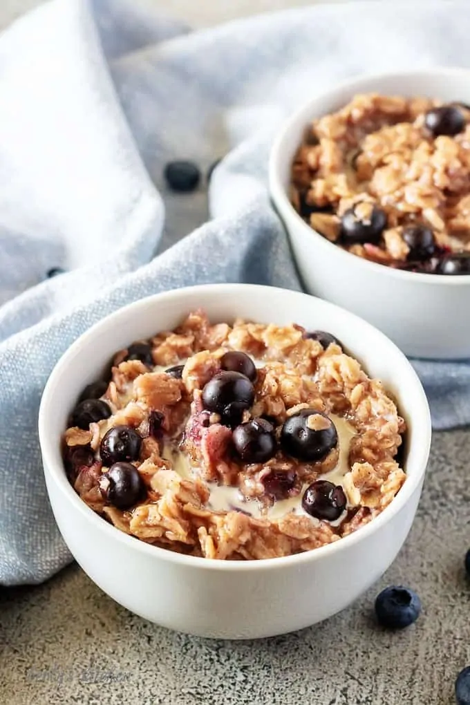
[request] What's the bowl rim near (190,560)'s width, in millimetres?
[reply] To fit around the bowl rim near (190,560), the fingers should spread 108 mm.
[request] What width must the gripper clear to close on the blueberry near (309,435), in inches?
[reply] The physical width of the blueberry near (309,435) comes out to 0.6 in.
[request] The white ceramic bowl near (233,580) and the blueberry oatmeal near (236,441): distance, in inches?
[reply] The straight-line distance between the white ceramic bowl near (233,580) and the blueberry oatmeal near (236,441) is 1.7 in.
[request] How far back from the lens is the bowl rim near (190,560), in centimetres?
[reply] Seen from the camera, the bowl rim near (190,560) lies at a depth of 42.2 cm.
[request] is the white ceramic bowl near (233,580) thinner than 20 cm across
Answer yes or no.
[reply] Yes
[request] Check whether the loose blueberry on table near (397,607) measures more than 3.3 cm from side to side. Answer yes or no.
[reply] No
